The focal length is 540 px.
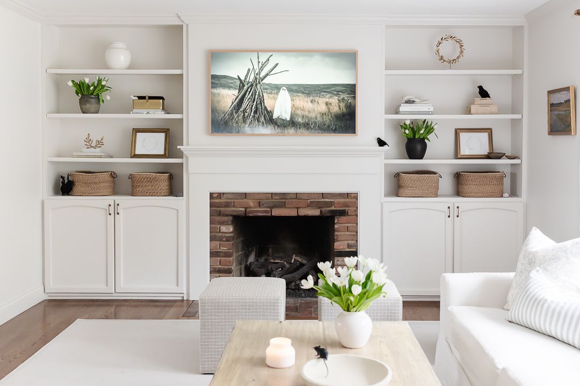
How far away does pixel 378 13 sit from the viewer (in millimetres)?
4420

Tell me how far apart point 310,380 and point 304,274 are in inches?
125

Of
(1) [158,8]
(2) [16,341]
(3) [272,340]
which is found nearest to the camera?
(3) [272,340]

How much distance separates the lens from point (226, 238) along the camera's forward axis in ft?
15.0

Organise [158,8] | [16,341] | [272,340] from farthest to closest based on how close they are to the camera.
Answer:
[158,8], [16,341], [272,340]

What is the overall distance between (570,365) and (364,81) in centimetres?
291

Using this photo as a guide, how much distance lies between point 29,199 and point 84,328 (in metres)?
1.27

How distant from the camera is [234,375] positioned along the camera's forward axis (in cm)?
201

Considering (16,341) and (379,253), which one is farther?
(379,253)

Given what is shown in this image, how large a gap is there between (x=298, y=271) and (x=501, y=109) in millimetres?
2361

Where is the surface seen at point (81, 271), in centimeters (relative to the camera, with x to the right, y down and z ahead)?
(-181, 68, 465)

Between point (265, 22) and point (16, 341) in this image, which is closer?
point (16, 341)

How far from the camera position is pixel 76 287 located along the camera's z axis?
15.2 feet

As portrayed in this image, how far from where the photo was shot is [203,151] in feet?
14.7

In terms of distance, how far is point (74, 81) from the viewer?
4.68m

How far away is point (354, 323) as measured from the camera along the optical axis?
7.27ft

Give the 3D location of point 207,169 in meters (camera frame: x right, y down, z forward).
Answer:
(-0.69, -0.20, 4.53)

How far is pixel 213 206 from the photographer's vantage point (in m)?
4.57

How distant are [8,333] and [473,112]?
4030 mm

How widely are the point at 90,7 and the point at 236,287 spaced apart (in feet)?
8.63

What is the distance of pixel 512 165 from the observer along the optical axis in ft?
15.9

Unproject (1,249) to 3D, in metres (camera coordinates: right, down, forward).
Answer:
(-2.17, 0.42, 4.04)

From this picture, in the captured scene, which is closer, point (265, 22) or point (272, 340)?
point (272, 340)
